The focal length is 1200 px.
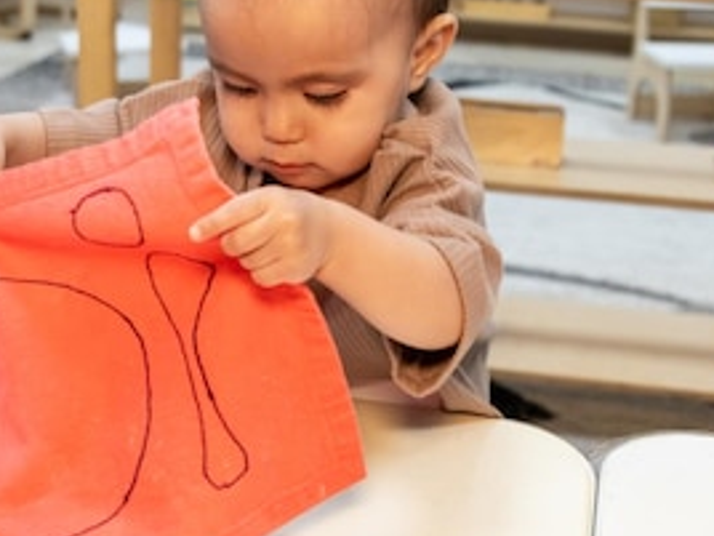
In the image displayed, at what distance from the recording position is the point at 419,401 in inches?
33.8

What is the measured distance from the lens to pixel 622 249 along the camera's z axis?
277 centimetres

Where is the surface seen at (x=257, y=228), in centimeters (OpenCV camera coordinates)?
(-5, -2, 62)

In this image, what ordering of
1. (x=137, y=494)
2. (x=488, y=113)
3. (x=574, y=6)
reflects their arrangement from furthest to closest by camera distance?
(x=574, y=6), (x=488, y=113), (x=137, y=494)

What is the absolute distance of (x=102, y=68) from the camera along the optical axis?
1899mm

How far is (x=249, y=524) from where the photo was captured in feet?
2.12

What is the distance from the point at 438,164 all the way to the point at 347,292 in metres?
0.20

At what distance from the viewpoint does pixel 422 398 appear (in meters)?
0.83

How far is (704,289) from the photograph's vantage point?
2565mm

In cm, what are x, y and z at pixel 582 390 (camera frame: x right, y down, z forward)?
(38, 21, 211)

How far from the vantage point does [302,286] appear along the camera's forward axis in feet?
2.16

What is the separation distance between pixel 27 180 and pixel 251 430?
0.19 m

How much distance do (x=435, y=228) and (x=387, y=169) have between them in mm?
95

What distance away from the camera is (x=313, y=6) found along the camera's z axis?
2.47 feet

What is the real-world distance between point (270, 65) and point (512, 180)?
4.11 ft

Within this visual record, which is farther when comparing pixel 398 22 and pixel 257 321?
pixel 398 22

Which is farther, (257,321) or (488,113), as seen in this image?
(488,113)

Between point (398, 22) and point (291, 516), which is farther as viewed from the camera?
point (398, 22)

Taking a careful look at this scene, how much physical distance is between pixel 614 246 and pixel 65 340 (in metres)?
2.25

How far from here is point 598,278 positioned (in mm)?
2585

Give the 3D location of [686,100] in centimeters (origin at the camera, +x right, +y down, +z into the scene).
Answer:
(108, -56, 403)

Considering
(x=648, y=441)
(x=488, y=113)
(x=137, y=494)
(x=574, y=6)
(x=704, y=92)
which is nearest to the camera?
(x=137, y=494)

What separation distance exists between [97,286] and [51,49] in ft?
13.4
